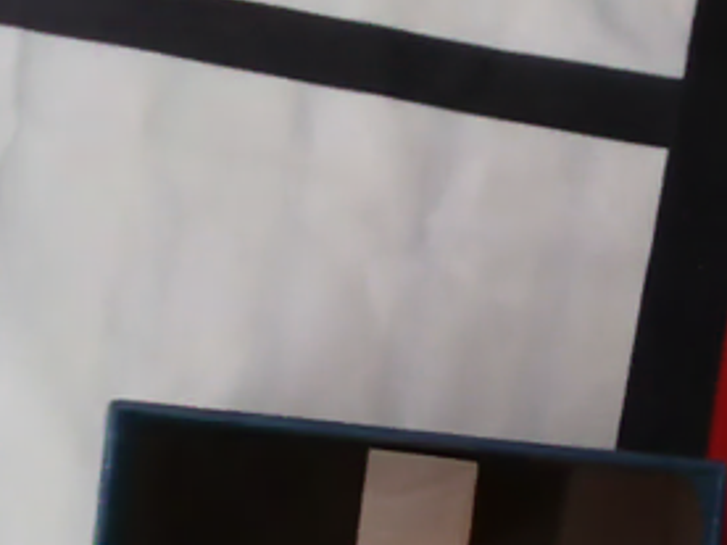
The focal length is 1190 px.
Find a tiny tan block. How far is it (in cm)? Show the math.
Pixel: (420, 485)
Endpoints: (361, 503), (471, 516)
Span in pixels = sqrt((471 - 361)^2 + (516 - 503)^2) = 111 px
Physical span ≈ 3.0 cm
Depth = focal length * physical span / span in pixels = 1190 * 3.0 / 111 = 32.2 cm
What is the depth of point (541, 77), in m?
0.357
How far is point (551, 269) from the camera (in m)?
0.354
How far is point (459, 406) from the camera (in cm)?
35.1
